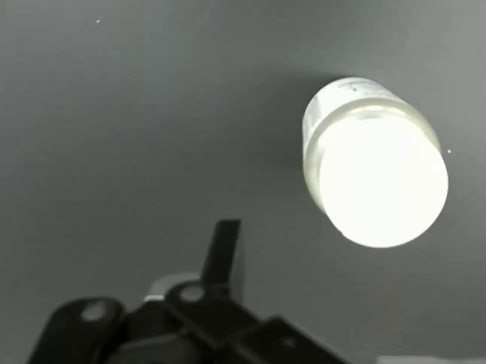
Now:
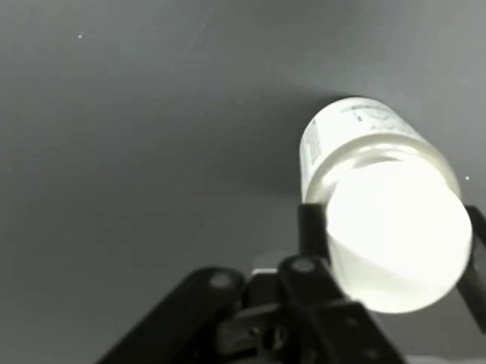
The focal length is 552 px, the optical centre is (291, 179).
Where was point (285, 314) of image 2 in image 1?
on the gripper
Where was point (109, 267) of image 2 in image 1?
[129, 240]
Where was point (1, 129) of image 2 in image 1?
[32, 114]
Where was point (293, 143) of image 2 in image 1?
[296, 119]
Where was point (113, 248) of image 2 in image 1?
[133, 222]
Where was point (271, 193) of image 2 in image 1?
[279, 173]
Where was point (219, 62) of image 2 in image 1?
[227, 49]
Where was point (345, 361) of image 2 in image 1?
on the gripper
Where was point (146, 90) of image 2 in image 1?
[162, 76]
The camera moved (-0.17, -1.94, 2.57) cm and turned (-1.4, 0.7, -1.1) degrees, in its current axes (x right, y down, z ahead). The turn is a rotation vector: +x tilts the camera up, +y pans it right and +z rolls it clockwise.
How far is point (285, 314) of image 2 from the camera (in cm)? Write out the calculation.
Match in image 1: it moves with the camera, so can't triangulate
Depth by eye ~ 11.7 cm
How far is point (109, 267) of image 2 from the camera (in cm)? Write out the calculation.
Match in image 1: (129, 240)
Lens distortion: small
Without the rotation = (129, 240) rotated by (1.4, -0.7, 1.1) degrees = (121, 223)
Disparity in y = 223 - 267 = -44 px
Pixels from centre = 223 - 179 = 44 px
Depth = (focal length * move down - pixels from centre * move ahead) / disparity = (552 * (-1.94) - 44 * 2.57) / (-44) = (-1070.88 - 113.08) / (-44) = -1183.96 / (-44) = 26.9 cm
